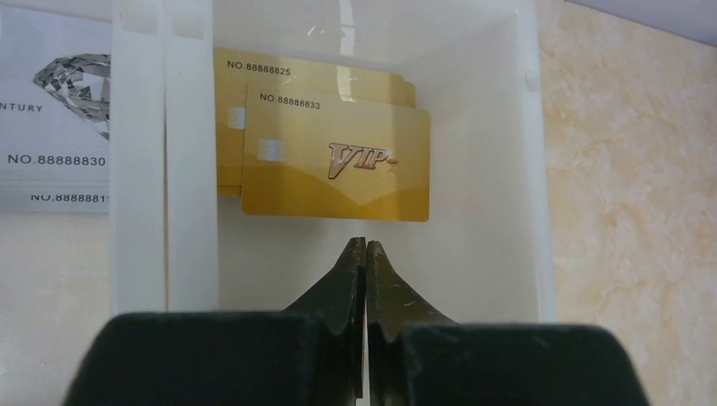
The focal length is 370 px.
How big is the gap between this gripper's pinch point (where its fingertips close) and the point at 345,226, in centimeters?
3.1

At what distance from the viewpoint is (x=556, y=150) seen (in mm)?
245

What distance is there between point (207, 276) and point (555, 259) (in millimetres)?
223

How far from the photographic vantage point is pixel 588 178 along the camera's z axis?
0.842 feet

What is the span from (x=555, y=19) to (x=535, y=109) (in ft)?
0.563

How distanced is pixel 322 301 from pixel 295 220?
8.9 cm

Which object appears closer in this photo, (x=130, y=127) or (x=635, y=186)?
(x=130, y=127)

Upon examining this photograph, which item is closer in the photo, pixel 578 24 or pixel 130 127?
pixel 130 127

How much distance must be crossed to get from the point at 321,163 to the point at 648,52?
1.018ft

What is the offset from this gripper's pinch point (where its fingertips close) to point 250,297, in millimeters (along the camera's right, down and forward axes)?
(-50, 22, 11)

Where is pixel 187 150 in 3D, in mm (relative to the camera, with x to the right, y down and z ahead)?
(-42, -13, 87)

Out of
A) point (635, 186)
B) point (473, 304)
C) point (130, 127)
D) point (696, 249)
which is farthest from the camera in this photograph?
point (696, 249)

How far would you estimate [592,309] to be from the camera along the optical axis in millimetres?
249

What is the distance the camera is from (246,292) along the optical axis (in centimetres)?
15.9

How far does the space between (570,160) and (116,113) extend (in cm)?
26.0

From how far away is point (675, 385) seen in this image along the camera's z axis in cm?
28.1

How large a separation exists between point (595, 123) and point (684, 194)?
0.392ft

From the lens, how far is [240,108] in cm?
13.5

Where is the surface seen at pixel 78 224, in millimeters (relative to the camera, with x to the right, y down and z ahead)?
(-107, 8, 136)

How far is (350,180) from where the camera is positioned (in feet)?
0.488

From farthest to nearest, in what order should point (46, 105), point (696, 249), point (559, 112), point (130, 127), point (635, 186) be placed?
point (696, 249) > point (635, 186) > point (559, 112) > point (46, 105) > point (130, 127)

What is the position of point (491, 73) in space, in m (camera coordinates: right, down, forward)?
(0.048, -0.049, 0.138)

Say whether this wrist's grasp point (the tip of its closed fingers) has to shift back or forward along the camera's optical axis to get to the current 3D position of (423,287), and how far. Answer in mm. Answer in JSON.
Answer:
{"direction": "forward", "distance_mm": 26}

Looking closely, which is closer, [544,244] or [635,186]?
[544,244]

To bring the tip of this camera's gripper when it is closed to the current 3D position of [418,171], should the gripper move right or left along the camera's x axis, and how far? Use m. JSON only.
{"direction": "right", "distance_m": 0.023}

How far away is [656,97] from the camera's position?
0.970 ft

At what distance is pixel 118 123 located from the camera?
81 mm
